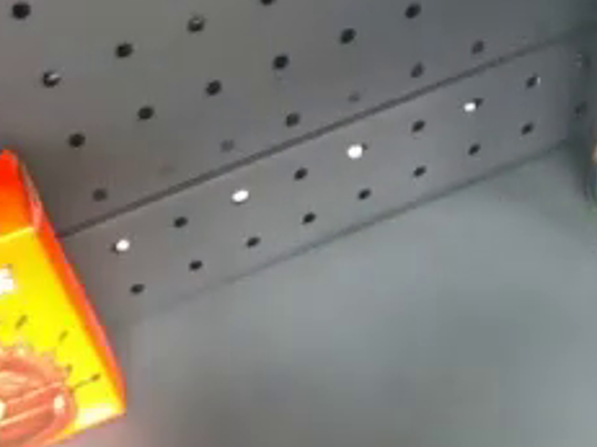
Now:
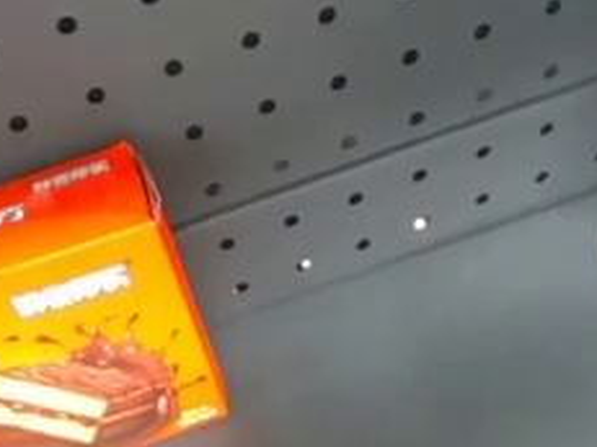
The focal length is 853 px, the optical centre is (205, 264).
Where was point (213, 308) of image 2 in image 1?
[108, 310]
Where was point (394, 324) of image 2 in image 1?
[284, 317]
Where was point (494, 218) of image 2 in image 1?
[378, 212]
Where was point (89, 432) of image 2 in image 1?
out of view
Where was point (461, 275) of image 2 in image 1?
[347, 267]
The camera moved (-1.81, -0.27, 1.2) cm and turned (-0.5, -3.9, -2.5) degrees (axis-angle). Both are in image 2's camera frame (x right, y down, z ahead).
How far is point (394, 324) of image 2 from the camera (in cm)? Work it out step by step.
Match in image 1: (284, 317)
Lens distortion: small
Corrected for the turn = (284, 317) rotated by (0.5, 3.9, 2.5) degrees = (341, 315)
Disparity in x = 341 − 394 = -53 px
Pixels from centre = 341 − 205 = 136 px
Depth = (focal length × move right − pixels from centre × move ahead) / disparity = (853 × (-1.81) − 136 × 1.2) / (-53) = (-1543.93 − 163.2) / (-53) = -1707.13 / (-53) = 32.2 cm
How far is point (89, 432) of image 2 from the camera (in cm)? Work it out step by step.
Match in image 1: out of view, so can't triangulate
Depth ≈ 29.5 cm
